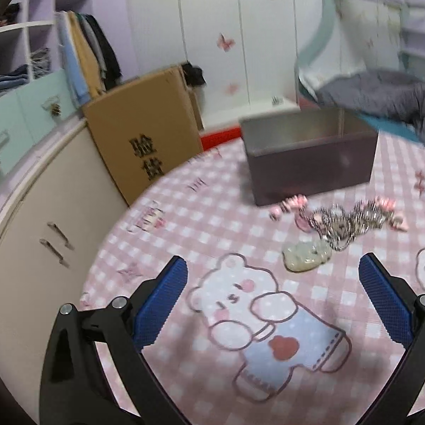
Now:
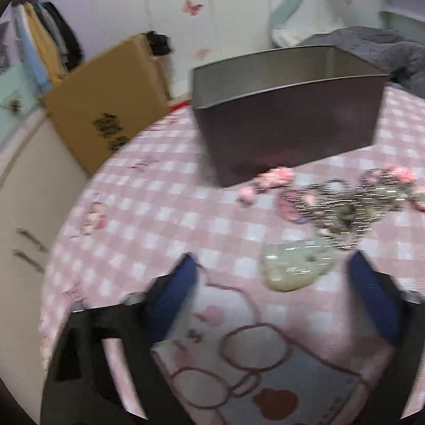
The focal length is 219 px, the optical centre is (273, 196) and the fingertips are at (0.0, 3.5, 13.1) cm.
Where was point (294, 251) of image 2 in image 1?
[305, 248]
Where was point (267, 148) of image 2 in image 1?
[291, 183]
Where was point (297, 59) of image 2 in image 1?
[317, 120]
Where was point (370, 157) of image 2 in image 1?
[363, 191]
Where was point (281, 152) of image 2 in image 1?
[301, 185]
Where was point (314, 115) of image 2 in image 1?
[324, 163]
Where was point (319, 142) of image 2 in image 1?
[327, 180]
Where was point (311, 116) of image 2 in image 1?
[322, 164]
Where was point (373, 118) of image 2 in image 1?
[369, 164]
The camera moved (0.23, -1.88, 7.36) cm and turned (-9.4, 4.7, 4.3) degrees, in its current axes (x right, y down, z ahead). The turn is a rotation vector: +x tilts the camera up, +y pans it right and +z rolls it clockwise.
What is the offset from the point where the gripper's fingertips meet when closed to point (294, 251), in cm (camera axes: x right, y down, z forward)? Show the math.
In image 1: (305, 248)
Lens distortion: small
Without the rotation = (305, 248) rotated by (9.4, -4.7, -4.3) degrees = (289, 209)
Disparity in y = 209 − 251 = -42 px
Pixels from centre = 209 − 196 = 13 px
Depth = (focal length × move down − pixels from centre × move ahead) ÷ disparity = (219 × (-1.88) − 13 × 7.36) ÷ (-42) = (-411.72 − 95.68) ÷ (-42) = -507.4 ÷ (-42) = 12.1 cm
Right of the camera = (x − centre x) × depth ÷ focal length = (294 − 273) × 12.1 ÷ 219 = 1.2 cm
Down from the camera = (y − centre y) × depth ÷ focal length = (251 − 196) × 12.1 ÷ 219 = 3.0 cm
Offset = (right, down, depth) − fingertips = (1.2, 3.0, 12.1) − (0.0, 3.5, 13.1) = (1.2, -0.5, -1.0) cm
Would closing now pinch that exact spot? yes
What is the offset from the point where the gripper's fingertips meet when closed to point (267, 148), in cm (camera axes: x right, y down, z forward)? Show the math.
In image 1: (291, 183)
Lens distortion: small
Without the rotation = (291, 183) rotated by (9.4, -4.7, -4.3) degrees = (271, 146)
Disparity in x = 271 − 267 = 4 px, too small to triangulate
Depth by eye ≈ 14.8 cm
Right of the camera = (x − centre x) × depth ÷ focal length = (267 − 273) × 14.8 ÷ 219 = -0.4 cm
Down from the camera = (y − centre y) × depth ÷ focal length = (148 − 196) × 14.8 ÷ 219 = -3.2 cm
Offset = (right, down, depth) − fingertips = (-0.4, -3.2, 14.8) − (0.0, 3.5, 13.1) = (-0.4, -6.7, 1.7) cm
Would closing now pinch that exact spot? no
